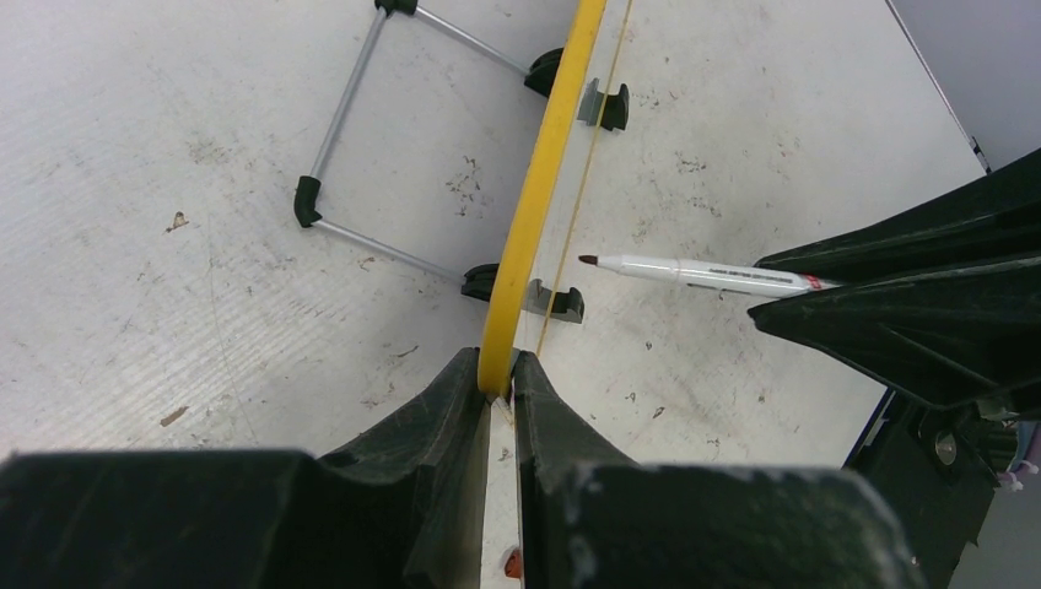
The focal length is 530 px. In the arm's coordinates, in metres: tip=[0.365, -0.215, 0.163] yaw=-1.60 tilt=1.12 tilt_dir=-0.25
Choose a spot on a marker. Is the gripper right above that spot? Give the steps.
Marker: pixel (753, 281)
Spot straight below the gripper: (391, 379)
Error right in the picture ≈ 0.096 m
Error up in the picture ≈ 0.033 m
Picture right, in the arm's axes = (cos(yaw), sin(yaw)) = (cos(-1.60), sin(-1.60)) = (-0.029, -1.000)
Picture up, in the arm's axes = (-sin(yaw), cos(yaw)) = (1.000, -0.029)
Move = error right * picture right + error up * picture up = 0.096 * (-0.029, -1.000) + 0.033 * (1.000, -0.029) = (0.030, -0.097) m
Target = tip + move = (0.365, -0.215) + (0.030, -0.097) = (0.395, -0.312) m
Length of the move = sqrt(0.030^2 + (-0.097)^2) = 0.102 m
Lined up (within 0.02 m)? 0.102 >= 0.02, so no
